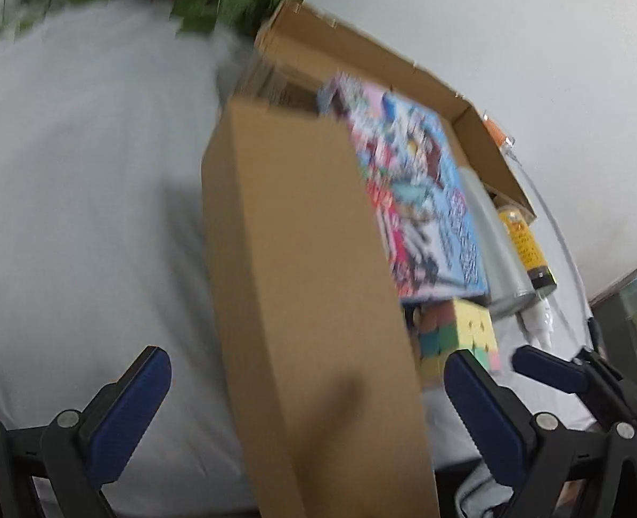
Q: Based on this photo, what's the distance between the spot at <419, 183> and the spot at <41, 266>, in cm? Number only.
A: 28.1
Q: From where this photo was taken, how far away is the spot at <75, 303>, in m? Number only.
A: 0.155
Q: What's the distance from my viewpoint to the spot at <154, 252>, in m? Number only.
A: 0.200
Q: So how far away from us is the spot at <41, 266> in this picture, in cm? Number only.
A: 15.1
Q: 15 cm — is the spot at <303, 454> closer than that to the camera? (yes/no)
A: Yes.
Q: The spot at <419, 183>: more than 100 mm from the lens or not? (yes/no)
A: Yes.
